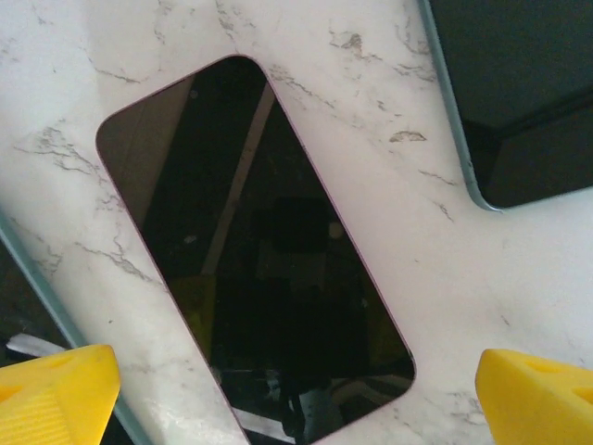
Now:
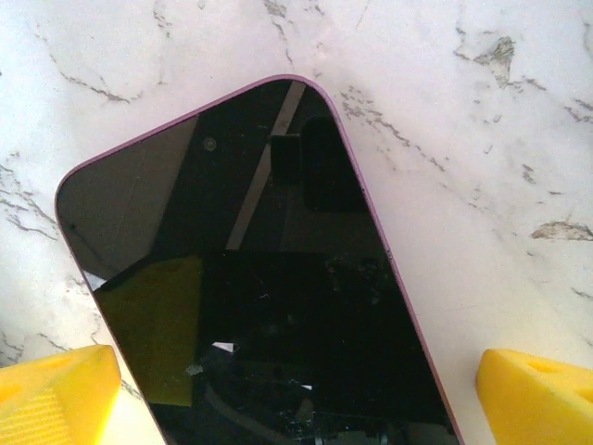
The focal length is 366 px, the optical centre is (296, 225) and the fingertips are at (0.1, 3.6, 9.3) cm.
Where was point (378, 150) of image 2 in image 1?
[294, 99]
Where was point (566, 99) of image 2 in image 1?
[394, 64]
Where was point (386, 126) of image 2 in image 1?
[297, 85]
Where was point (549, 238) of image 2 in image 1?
[400, 141]
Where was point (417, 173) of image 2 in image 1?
[318, 110]
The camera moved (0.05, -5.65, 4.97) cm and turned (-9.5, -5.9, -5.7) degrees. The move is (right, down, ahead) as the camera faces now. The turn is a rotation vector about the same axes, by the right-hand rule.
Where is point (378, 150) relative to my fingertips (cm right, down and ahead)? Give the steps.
Same point in image 1: (294, 99)
Lens distortion: small
Corrected for the turn = (294, 99) rotated by (9.5, 5.9, 5.7) degrees = (350, 28)
Parallax in y = 28 - 150 = -122 px
Pixels from centre = 28 - 225 = -197 px
Depth = (focal length · move down - pixels from centre · move ahead) / parallax = (366 · (-5.65) - (-197) · 4.97) / (-122) = (-2067.9 - (-979.09)) / (-122) = -1088.81 / (-122) = 8.9 cm
Right of the camera = (x - centre x) · depth / focal length = (378 - 296) · 8.9 / 366 = 2.0 cm
Down from the camera = (y - centre y) · depth / focal length = (150 - 225) · 8.9 / 366 = -1.8 cm
From the fingertips = (right, down, depth) - fingertips = (2.0, -1.8, 8.9) - (0.1, 3.6, 9.3) = (1.9, -5.4, -0.4) cm
Is that point where the fingertips would close? no
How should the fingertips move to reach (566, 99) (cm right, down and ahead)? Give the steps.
Same point in image 1: (394, 64)
Lens distortion: small
Corrected for the turn = (394, 64) rotated by (9.5, 5.9, 5.7) degrees = (468, -9)
Parallax in y = -9 - 99 = -108 px
Pixels from centre = -9 - 225 = -234 px
Depth = (focal length · move down - pixels from centre · move ahead) / parallax = (366 · (-5.65) - (-234) · 4.97) / (-108) = (-2067.9 - (-1162.98)) / (-108) = -904.92 / (-108) = 8.4 cm
Right of the camera = (x - centre x) · depth / focal length = (566 - 296) · 8.4 / 366 = 6.2 cm
Down from the camera = (y - centre y) · depth / focal length = (99 - 225) · 8.4 / 366 = -2.9 cm
From the fingertips = (right, down, depth) - fingertips = (6.2, -2.9, 8.4) - (0.1, 3.6, 9.3) = (6.1, -6.5, -0.9) cm
Is that point where the fingertips would close? no
